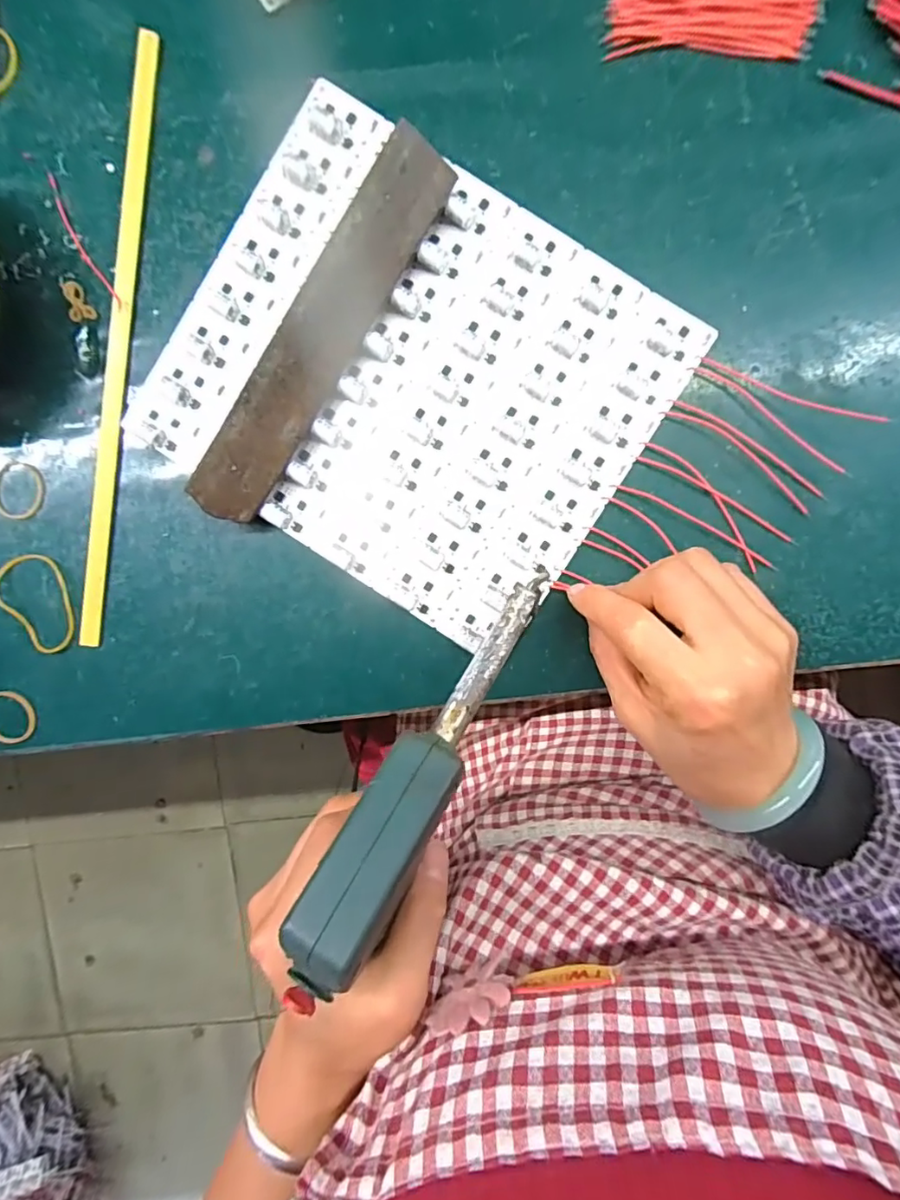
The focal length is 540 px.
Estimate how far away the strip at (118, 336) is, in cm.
28.6
